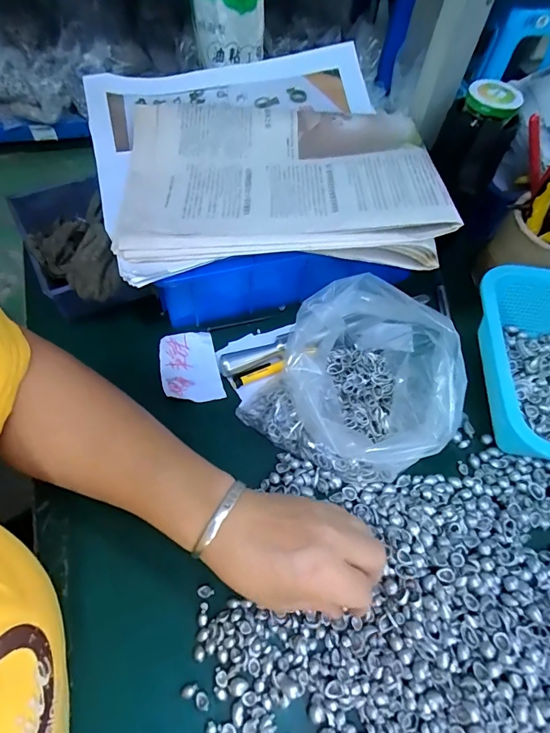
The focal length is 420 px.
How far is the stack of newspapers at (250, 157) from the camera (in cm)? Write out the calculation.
Edge pixels: (102, 214), (438, 171)
Actual size ≈ 32.5 cm
Size in pixels = sqrt((438 - 102)^2 + (214 - 171)^2) = 339 px
Distance from the camera = focal length * actual size / size in pixels = 420 * 32.5 / 339 = 40.3 cm
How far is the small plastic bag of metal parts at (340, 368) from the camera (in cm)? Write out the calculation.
Edge pixels: (419, 302), (318, 466)
Actual size ≈ 15.8 cm
Size in pixels = sqrt((419 - 318)^2 + (466 - 302)^2) = 193 px
Distance from the camera = focal length * actual size / size in pixels = 420 * 15.8 / 193 = 34.4 cm
